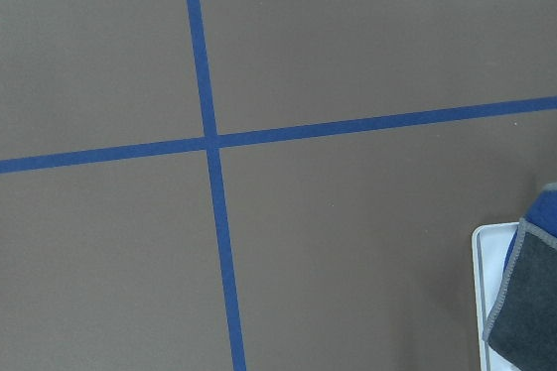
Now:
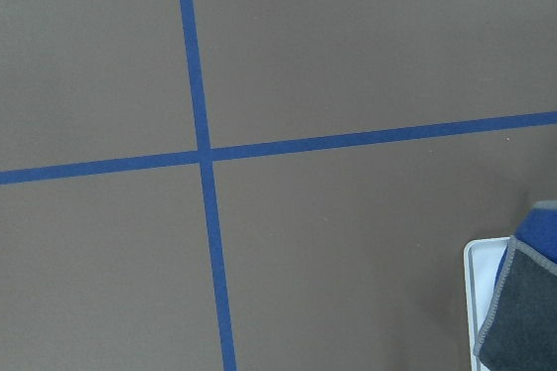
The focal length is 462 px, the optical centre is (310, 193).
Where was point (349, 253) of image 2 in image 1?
[357, 239]
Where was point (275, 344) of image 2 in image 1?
[283, 331]
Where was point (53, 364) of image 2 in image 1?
[60, 352]
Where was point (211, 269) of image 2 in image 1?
[219, 256]
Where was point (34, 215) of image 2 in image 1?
[40, 203]
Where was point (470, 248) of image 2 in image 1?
[478, 233]
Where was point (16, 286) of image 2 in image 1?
[23, 274]
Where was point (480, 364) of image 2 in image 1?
[488, 349]
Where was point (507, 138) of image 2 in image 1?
[515, 123]
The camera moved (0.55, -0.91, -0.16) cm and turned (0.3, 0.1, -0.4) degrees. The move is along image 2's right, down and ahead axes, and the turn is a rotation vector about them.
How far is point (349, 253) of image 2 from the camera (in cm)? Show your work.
In image 1: (357, 239)
Lens distortion: small
With the camera's turn undone = (357, 239) rotated by (-0.3, -0.1, 0.4) degrees = (356, 242)
Shift in y = 242 − 253 = -11 px
Pixels from centre = 242 − 193 = 49 px
Depth = (focal length × move down − pixels from centre × move ahead) / shift = (462 × (-0.91) − 49 × (-0.16)) / (-11) = (-420.42 − (-7.84)) / (-11) = -412.58 / (-11) = 37.5 cm
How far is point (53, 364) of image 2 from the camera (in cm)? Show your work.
In image 1: (60, 352)
Lens distortion: small
With the camera's turn undone = (60, 352) rotated by (-0.3, -0.1, 0.4) degrees = (57, 353)
Shift in y = 353 − 364 = -11 px
Pixels from centre = 353 − 193 = 160 px
Depth = (focal length × move down − pixels from centre × move ahead) / shift = (462 × (-0.91) − 160 × (-0.16)) / (-11) = (-420.42 − (-25.6)) / (-11) = -394.82 / (-11) = 35.9 cm
